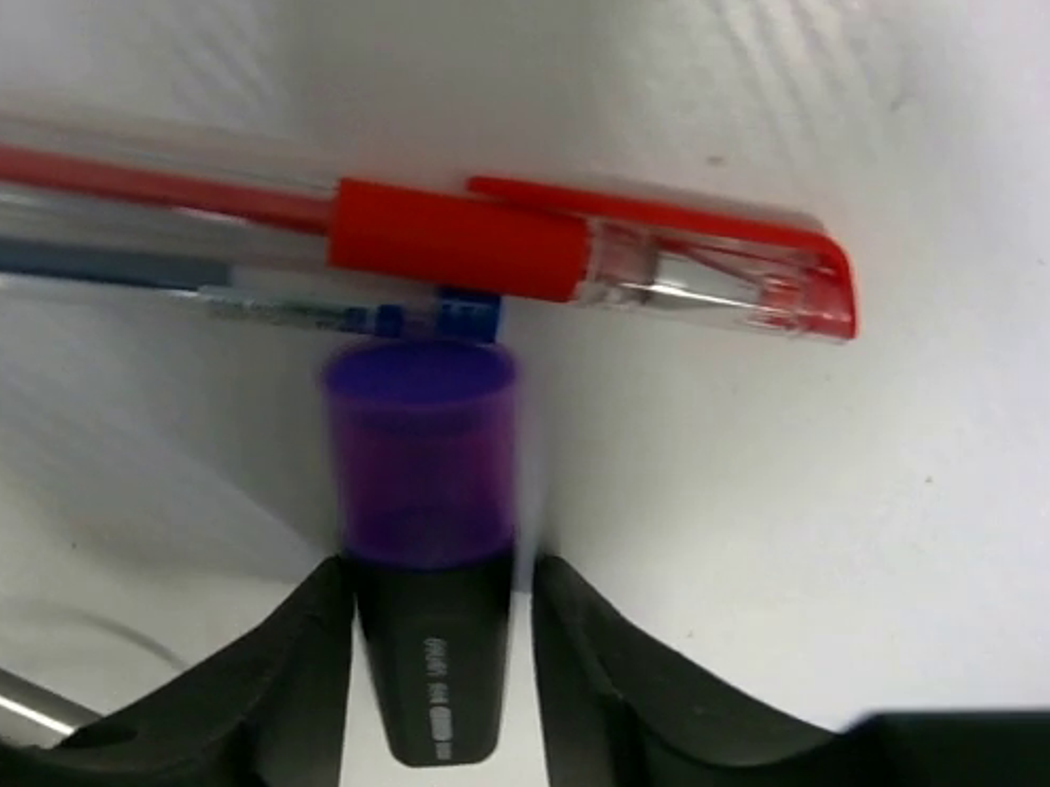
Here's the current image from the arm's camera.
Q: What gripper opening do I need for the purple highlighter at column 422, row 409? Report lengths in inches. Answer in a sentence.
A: In reality, the purple highlighter at column 422, row 409 is 1.0 in wide.
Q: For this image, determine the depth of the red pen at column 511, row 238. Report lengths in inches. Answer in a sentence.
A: The red pen at column 511, row 238 is at a depth of 3.8 in.
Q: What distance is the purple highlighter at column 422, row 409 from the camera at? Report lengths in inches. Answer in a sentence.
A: The distance from the camera to the purple highlighter at column 422, row 409 is 4.2 in.
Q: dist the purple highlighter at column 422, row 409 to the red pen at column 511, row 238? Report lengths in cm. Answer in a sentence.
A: The Euclidean distance from the purple highlighter at column 422, row 409 to the red pen at column 511, row 238 measures 2.5 cm.
